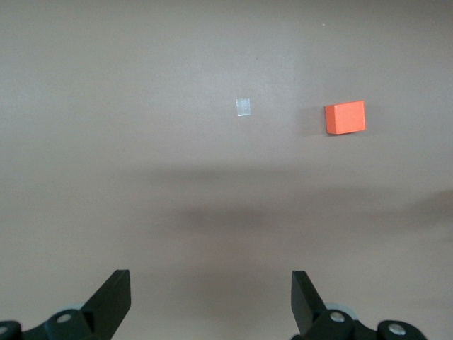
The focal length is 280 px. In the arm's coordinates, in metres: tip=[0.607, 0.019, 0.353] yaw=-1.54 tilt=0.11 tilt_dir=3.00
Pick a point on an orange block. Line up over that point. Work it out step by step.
Orange block: at (345, 117)
Where the gripper would land: (226, 168)
Error right in the image ≈ 0.200 m
Error up in the image ≈ 0.090 m
Image right, in the arm's axes = (cos(yaw), sin(yaw)) = (cos(-1.54), sin(-1.54)) = (0.031, -1.000)
Image up, in the arm's axes = (-sin(yaw), cos(yaw)) = (1.000, 0.031)
Move = error right × image right + error up × image up = 0.200 × (0.031, -1.000) + 0.090 × (1.000, 0.031) = (0.096, -0.197) m
Target = tip + move = (0.607, 0.019) + (0.096, -0.197) = (0.703, -0.178) m
Length of the move = √(0.096² + (-0.197)²) = 0.219 m
Lined up before moving (within 0.02 m)? 0.219 ≥ 0.02, so no
